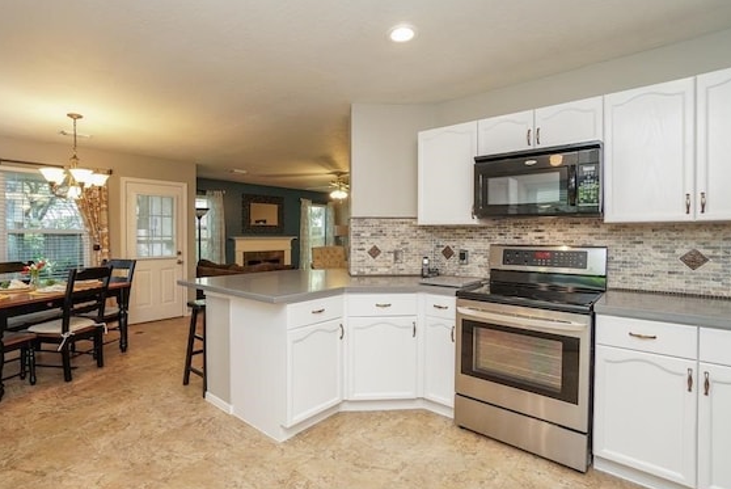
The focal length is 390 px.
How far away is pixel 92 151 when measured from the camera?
4.82m

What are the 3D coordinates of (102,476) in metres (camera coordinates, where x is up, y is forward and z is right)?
(-1.20, 1.96, -1.36)

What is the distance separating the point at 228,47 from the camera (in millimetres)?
2250

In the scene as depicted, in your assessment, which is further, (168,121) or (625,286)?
(168,121)

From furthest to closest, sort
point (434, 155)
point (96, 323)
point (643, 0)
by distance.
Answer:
point (96, 323)
point (434, 155)
point (643, 0)

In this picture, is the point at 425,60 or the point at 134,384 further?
the point at 134,384

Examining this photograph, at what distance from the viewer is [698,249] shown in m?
2.28

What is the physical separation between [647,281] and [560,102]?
1.29m

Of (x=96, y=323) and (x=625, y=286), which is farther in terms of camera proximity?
(x=96, y=323)

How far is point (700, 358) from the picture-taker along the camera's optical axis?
1799mm

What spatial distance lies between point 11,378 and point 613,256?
187 inches

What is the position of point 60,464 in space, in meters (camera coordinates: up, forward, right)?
(-1.19, 2.05, -1.66)

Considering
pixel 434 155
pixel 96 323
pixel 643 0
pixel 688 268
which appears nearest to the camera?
pixel 643 0

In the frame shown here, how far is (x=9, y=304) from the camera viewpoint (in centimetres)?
279

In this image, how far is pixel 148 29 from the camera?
2.02 m

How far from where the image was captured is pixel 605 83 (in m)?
2.55

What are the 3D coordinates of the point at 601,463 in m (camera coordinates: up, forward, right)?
(-1.15, 2.11, 1.23)

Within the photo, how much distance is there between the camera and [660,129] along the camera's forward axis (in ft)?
7.03

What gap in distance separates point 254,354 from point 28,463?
4.26 feet

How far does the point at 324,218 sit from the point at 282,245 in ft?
5.35

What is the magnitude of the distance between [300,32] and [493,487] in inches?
101

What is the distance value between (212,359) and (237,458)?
86 cm

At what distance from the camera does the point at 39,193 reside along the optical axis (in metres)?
4.49
